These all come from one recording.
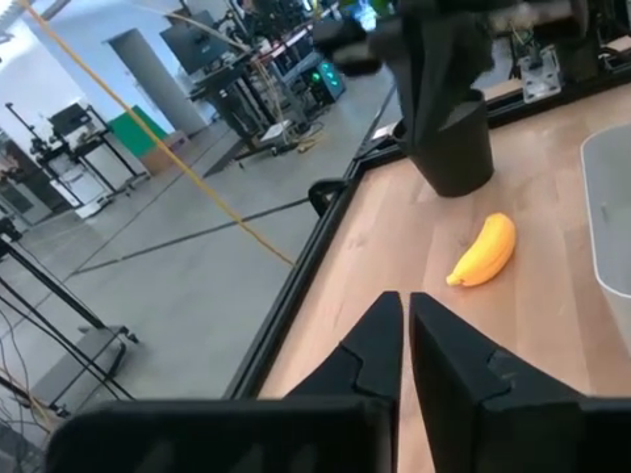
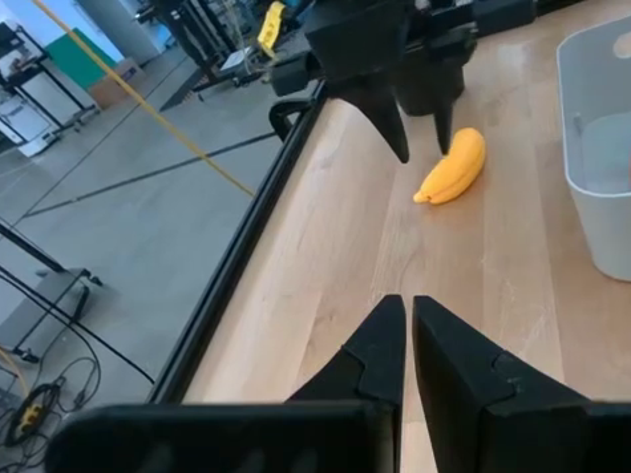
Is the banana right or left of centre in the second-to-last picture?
Right

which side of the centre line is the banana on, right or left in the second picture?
Right

